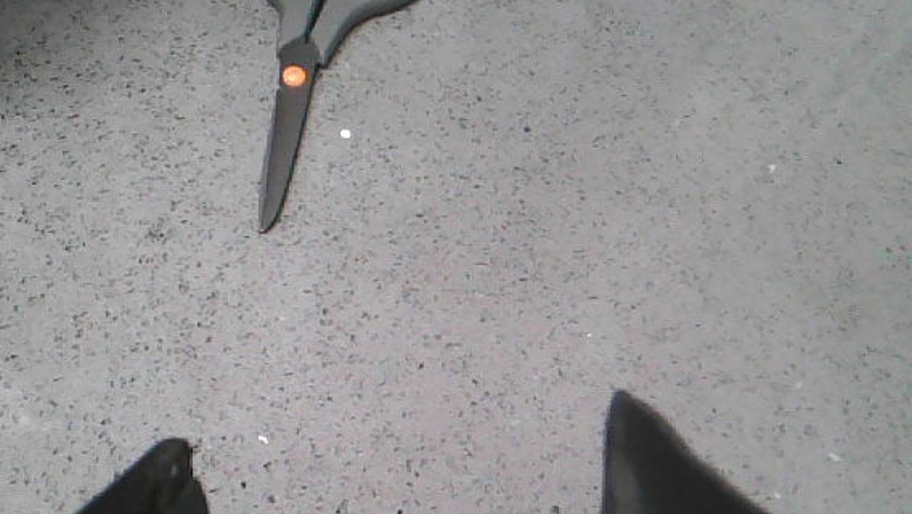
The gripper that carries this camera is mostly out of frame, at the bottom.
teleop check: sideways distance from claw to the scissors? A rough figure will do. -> Left: 4 centimeters
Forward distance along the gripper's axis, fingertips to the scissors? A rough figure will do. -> 29 centimeters
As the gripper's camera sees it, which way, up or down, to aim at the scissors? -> Up
